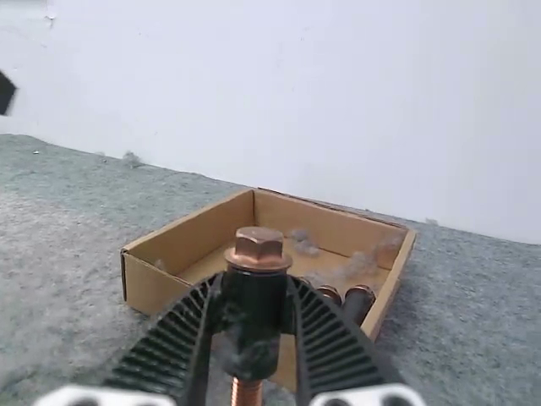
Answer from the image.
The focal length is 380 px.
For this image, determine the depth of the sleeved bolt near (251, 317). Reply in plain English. Close to 0.112m.
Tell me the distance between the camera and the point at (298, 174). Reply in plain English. The depth is 0.471m.
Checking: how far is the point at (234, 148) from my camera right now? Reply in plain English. The point at (234, 148) sits about 0.491m away.
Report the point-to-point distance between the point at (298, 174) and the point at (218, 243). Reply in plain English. ~0.167m
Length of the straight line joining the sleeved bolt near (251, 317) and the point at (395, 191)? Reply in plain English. I'd say 0.357m.
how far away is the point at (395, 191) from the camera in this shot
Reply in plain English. 0.433m from the camera.
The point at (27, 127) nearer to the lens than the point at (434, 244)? no
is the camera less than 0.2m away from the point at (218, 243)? no
